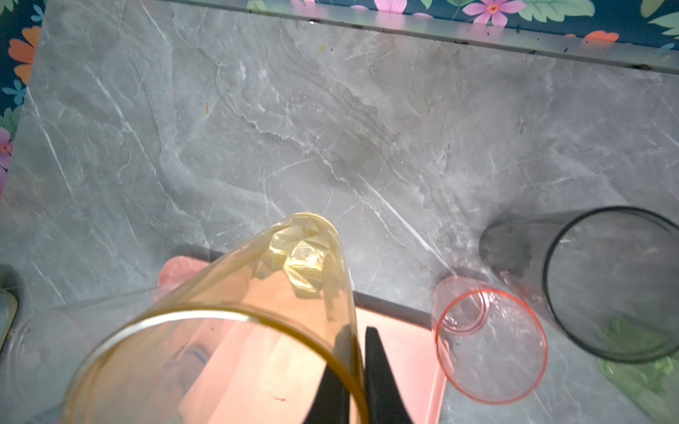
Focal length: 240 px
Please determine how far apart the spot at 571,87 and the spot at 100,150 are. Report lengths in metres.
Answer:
0.637 m or so.
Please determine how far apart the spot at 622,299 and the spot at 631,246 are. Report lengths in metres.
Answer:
0.036 m or so.
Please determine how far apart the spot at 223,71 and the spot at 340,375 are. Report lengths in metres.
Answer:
0.391 m or so.
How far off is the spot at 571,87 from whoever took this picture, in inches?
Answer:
Roughly 10.7 in.
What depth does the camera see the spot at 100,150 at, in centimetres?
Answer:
Approximately 35.8 cm.
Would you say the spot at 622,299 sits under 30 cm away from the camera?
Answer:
yes
